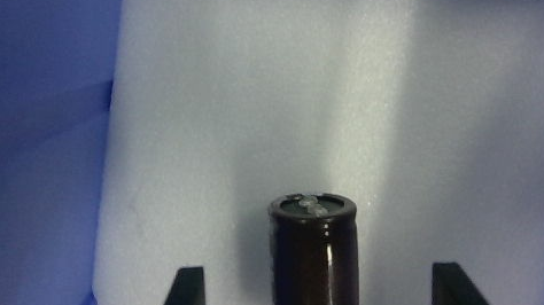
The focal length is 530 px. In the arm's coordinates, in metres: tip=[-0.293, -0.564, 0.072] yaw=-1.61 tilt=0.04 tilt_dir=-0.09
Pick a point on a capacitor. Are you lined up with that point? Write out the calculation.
Capacitor: pixel (313, 294)
Spot straight below the gripper: (312, 264)
Error right in the picture ≈ 0.000 m
Error up in the picture ≈ -0.010 m
Picture right, in the arm's axes = (cos(yaw), sin(yaw)) = (cos(-1.61), sin(-1.61)) = (-0.039, -0.999)
Picture up, in the arm's axes = (-sin(yaw), cos(yaw)) = (0.999, -0.039)
Move = error right * picture right + error up * picture up = 0.000 * (-0.039, -0.999) + (-0.010) * (0.999, -0.039) = (-0.010, 0.000) m
Goal = tip + move = (-0.293, -0.564) + (-0.010, 0.000) = (-0.303, -0.564) m
Length of the move = sqrt((-0.010)^2 + 0.000^2) = 0.010 m
Lined up (within 0.02 m)? 0.010 < 0.02, so yes
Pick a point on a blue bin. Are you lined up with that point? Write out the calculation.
Blue bin: pixel (9, 104)
Spot straight below the gripper: (312, 264)
Error right in the picture ≈ -0.078 m
Error up in the picture ≈ 0.058 m
Picture right, in the arm's axes = (cos(yaw), sin(yaw)) = (cos(-1.61), sin(-1.61)) = (-0.039, -0.999)
Picture up, in the arm's axes = (-sin(yaw), cos(yaw)) = (0.999, -0.039)
Move = error right * picture right + error up * picture up = -0.078 * (-0.039, -0.999) + 0.058 * (0.999, -0.039) = (0.061, 0.076) m
Goal = tip + move = (-0.293, -0.564) + (0.061, 0.076) = (-0.232, -0.488) m
Length of the move = sqrt(0.061^2 + 0.076^2) = 0.097 m
Lined up (within 0.02 m)? 0.097 >= 0.02, so no
